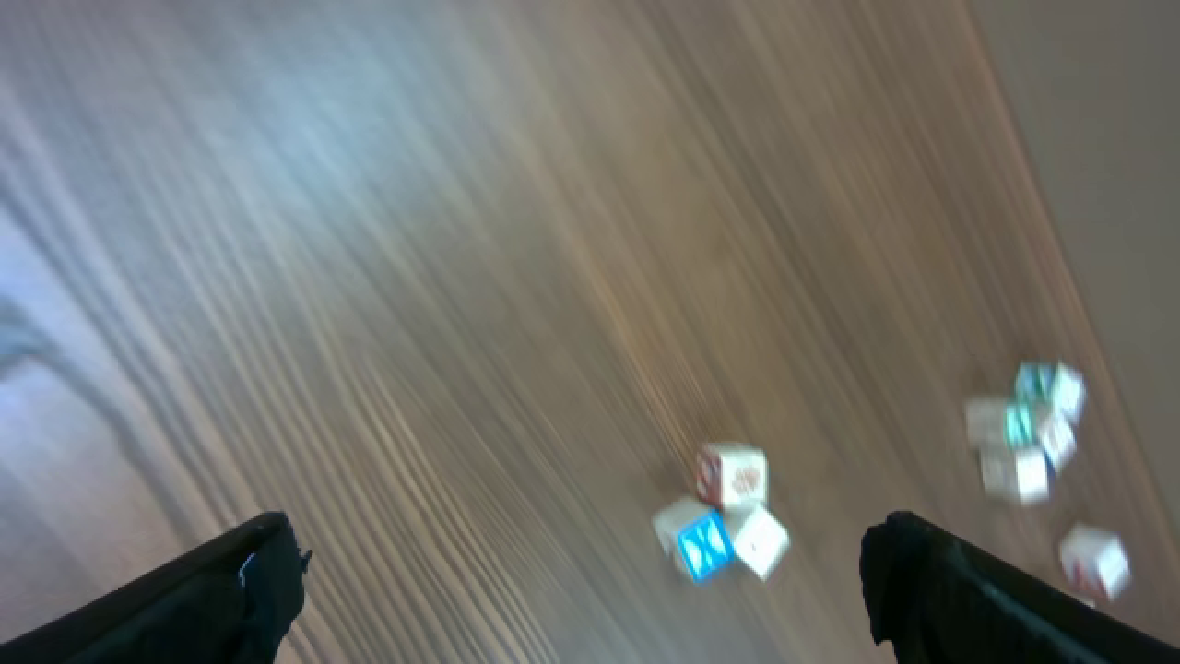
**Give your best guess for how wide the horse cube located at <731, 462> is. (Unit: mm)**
41 millimetres

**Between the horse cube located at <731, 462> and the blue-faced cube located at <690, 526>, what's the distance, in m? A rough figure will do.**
Looks like 0.04 metres.

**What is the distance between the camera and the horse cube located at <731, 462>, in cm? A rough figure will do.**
35 centimetres or so.

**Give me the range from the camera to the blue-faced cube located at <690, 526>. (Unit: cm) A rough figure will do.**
The camera is 34 centimetres from the blue-faced cube located at <690, 526>.

